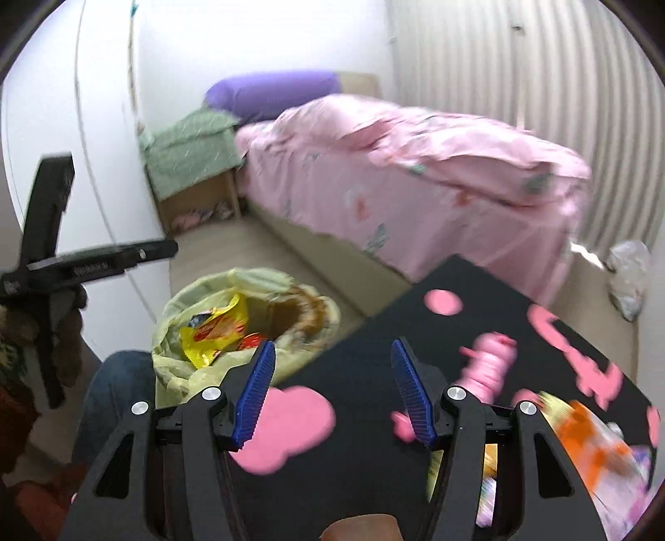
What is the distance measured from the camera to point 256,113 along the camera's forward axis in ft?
5.148

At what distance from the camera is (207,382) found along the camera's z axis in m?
0.214

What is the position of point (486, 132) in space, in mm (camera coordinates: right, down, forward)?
(279, -268, 350)

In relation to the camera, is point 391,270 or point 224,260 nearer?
point 391,270

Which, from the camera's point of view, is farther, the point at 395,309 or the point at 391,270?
the point at 391,270

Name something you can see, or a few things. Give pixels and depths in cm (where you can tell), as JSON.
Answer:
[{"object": "glossy yellow wrapper", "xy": [216, 328], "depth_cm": 31.2}, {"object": "blurred orange-and-yellow wrapper", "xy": [589, 445]}]

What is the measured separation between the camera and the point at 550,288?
0.381 meters

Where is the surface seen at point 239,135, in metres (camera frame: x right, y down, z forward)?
(-0.599, -0.919, 1.378)

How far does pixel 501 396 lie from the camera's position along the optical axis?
19.2 cm

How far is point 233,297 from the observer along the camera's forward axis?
0.356 metres

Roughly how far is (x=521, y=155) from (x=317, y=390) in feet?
1.361

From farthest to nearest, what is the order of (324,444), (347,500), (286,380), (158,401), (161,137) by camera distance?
(161,137) → (158,401) → (286,380) → (324,444) → (347,500)

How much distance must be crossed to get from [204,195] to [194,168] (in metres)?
0.422

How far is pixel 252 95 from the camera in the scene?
1.499 metres

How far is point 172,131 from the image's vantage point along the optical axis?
1.169 meters

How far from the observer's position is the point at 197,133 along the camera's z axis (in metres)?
1.252

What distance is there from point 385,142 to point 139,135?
1.552 meters

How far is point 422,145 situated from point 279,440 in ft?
1.830
